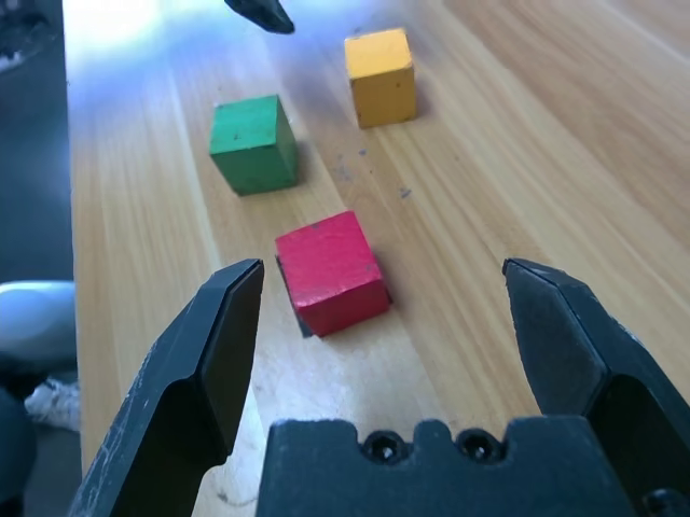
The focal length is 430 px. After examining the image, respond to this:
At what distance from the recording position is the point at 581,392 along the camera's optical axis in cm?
8.1

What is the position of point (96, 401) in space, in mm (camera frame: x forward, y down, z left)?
(222, 77, 129)

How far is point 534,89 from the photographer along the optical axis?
0.28m

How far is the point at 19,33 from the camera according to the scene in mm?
2239

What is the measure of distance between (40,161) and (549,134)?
1.95m

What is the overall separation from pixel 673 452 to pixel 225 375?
0.267ft

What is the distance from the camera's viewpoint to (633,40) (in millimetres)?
283

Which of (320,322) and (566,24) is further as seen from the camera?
(566,24)

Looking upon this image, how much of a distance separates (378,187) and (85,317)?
194 mm

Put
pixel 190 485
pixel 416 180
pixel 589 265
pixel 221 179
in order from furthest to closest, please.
1. pixel 221 179
2. pixel 416 180
3. pixel 589 265
4. pixel 190 485

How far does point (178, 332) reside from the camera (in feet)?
0.29

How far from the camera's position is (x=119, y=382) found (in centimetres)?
22.6

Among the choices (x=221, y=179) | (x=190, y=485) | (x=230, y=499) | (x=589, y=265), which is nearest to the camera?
(x=190, y=485)

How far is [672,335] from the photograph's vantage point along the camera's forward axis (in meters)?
0.19

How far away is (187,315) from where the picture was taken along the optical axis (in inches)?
3.65

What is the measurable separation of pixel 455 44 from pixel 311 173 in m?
0.15

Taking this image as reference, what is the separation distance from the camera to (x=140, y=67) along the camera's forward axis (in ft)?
1.23

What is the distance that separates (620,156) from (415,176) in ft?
0.38

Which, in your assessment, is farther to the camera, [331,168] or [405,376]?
[331,168]

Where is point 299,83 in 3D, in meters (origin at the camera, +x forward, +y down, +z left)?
(0.327, -0.135, 0.031)

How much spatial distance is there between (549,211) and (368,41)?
0.509 ft

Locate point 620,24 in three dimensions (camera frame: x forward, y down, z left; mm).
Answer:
(294, -164, -198)
